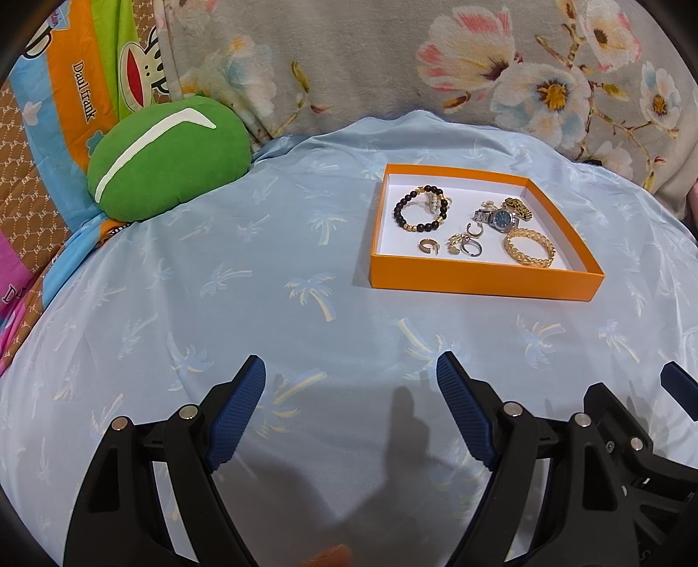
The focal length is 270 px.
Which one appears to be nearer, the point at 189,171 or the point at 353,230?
the point at 353,230

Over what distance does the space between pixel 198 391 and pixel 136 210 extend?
0.399 metres

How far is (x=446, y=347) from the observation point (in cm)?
16.1

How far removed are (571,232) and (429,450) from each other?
0.251m

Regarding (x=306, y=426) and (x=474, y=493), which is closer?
(x=474, y=493)

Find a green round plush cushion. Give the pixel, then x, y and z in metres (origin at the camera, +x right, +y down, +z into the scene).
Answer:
(167,159), at (-0.320, -0.219, 0.358)

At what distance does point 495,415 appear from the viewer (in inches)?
2.64

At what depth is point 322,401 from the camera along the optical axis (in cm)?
14.1

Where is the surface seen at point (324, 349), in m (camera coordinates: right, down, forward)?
(-0.016, 0.042, 0.168)

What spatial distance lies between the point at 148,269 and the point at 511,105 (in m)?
0.625

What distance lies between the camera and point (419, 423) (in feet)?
0.413

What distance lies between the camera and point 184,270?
9.57 inches

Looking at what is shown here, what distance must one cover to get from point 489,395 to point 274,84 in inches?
22.70

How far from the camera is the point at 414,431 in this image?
0.123m

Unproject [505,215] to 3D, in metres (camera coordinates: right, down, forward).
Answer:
(0.168, -0.073, 0.247)

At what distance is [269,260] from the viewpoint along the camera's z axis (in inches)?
9.56

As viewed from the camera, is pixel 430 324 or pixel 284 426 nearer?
pixel 284 426

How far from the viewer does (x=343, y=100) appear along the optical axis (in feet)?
1.384
